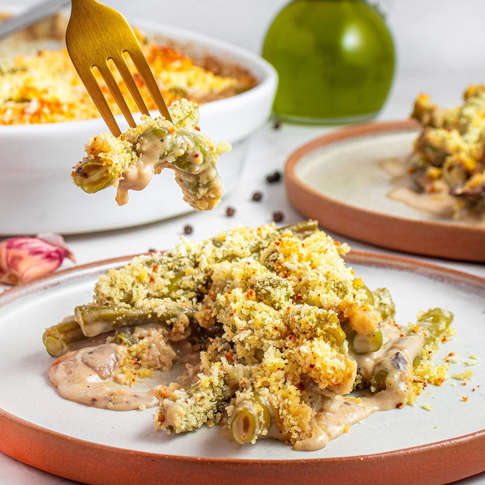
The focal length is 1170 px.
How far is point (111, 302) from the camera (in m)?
0.450
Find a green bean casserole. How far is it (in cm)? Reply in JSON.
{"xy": [247, 340], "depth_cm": 41.5}
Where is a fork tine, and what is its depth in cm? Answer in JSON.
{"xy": [148, 79], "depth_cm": 43.6}
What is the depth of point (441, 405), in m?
0.419
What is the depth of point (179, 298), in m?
0.461
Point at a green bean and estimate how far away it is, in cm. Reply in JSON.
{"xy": [119, 317], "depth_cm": 44.6}
